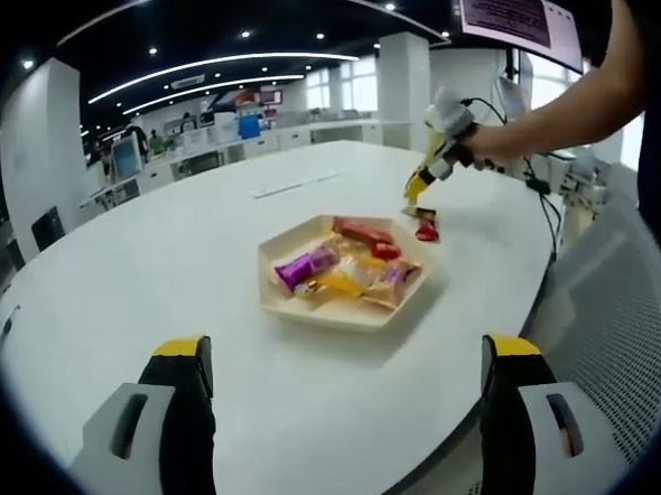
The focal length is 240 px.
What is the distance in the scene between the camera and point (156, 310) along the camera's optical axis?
0.816 ft

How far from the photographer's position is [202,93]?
4.957m

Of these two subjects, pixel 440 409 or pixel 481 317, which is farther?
pixel 481 317

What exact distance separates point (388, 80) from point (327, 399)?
488.5cm

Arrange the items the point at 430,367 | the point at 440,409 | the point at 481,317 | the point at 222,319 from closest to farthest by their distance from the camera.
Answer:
the point at 440,409
the point at 430,367
the point at 481,317
the point at 222,319

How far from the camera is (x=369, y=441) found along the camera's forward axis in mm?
128

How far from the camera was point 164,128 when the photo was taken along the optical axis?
15.661 feet

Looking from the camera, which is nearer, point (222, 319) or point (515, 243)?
point (222, 319)

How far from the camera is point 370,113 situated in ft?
14.823

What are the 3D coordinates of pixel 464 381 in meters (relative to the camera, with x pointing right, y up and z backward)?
(0.114, -0.118, -0.157)

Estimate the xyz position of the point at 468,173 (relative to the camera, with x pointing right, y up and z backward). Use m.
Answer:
(0.465, 0.249, -0.672)

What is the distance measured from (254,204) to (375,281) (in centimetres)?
38.7

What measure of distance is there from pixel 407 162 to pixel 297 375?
78.8 cm

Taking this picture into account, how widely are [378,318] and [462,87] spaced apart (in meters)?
5.056

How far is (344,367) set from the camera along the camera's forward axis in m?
0.189

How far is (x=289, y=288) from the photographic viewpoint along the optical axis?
0.868 feet

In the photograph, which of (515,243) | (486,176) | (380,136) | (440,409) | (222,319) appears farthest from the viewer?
(380,136)

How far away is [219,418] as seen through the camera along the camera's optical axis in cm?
14.4

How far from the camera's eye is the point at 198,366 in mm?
73

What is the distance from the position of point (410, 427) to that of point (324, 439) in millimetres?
65

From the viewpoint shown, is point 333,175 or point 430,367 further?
point 333,175

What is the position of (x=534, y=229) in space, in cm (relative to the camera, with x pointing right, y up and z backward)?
(41.8, 3.4, -34.9)

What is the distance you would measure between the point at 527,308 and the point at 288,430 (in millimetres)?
284
